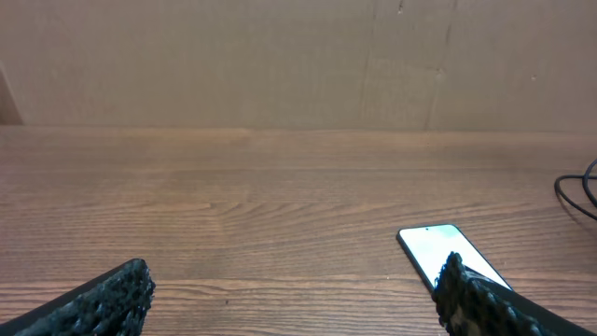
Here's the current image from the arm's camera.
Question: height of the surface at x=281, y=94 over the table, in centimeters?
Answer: 7.0 cm

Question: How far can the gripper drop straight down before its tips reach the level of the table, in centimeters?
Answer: 17.0 cm

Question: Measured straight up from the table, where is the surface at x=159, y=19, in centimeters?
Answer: 19.9 cm

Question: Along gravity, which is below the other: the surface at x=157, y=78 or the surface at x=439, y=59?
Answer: The surface at x=157, y=78

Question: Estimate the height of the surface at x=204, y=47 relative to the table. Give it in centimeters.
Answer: 15.4 cm

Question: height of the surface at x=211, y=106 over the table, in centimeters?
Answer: 4.4 cm

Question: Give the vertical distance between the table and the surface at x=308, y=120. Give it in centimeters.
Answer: 1.7 cm

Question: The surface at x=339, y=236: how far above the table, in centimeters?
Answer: 0.0 cm

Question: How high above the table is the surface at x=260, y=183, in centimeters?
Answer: 0.0 cm

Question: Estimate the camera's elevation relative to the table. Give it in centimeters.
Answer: 24.7 cm

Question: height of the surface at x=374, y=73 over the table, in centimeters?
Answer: 11.4 cm

